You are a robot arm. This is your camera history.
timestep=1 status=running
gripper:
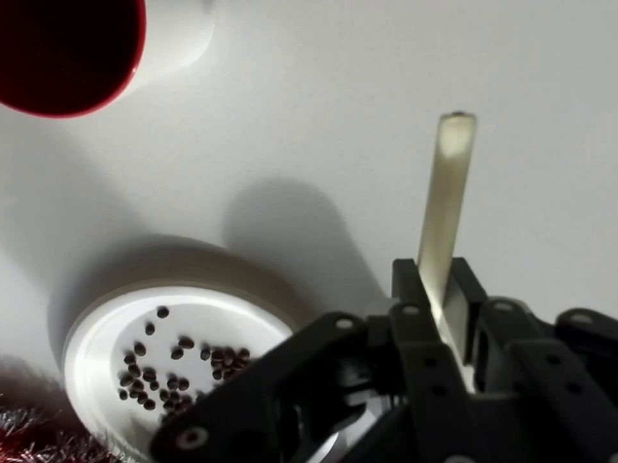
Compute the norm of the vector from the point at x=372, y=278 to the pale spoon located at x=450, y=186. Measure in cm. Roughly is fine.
Approx. 20 centimetres
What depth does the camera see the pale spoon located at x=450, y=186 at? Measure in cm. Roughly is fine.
Approx. 15 centimetres
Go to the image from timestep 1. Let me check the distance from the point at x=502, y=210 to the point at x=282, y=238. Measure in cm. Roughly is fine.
Approx. 15 centimetres
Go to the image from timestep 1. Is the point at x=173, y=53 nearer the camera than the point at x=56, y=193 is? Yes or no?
Yes
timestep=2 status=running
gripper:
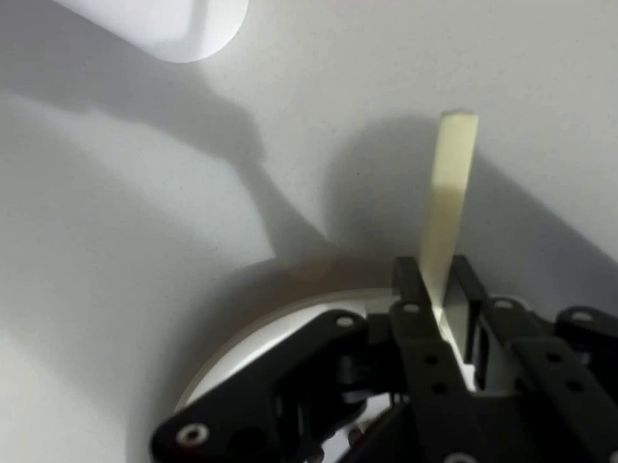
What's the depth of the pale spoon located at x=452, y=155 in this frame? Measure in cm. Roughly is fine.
Approx. 14 centimetres
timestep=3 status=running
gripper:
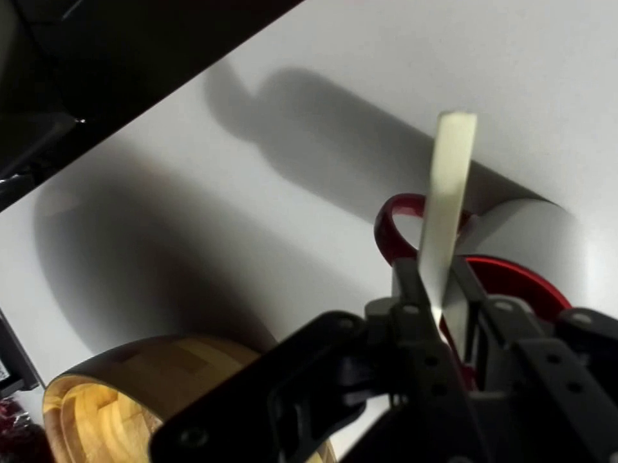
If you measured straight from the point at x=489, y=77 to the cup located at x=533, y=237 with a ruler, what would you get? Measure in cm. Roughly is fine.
Approx. 10 centimetres
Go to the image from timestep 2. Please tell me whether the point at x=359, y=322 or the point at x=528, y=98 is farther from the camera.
The point at x=528, y=98
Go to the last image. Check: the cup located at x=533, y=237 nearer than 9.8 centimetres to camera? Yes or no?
No
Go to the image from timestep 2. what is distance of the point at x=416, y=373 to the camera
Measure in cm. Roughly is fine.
Approx. 9 centimetres
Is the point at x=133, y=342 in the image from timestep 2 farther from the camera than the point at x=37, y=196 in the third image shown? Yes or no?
No
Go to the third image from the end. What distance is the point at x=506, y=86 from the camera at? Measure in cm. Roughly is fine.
Approx. 27 centimetres
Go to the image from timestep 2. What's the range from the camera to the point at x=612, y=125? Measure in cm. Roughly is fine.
Approx. 22 centimetres
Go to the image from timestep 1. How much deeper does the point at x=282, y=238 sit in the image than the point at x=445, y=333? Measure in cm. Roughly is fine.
Approx. 17 centimetres
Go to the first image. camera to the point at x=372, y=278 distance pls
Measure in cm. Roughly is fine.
Approx. 34 centimetres
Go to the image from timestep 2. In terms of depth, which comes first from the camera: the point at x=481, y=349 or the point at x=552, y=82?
The point at x=481, y=349
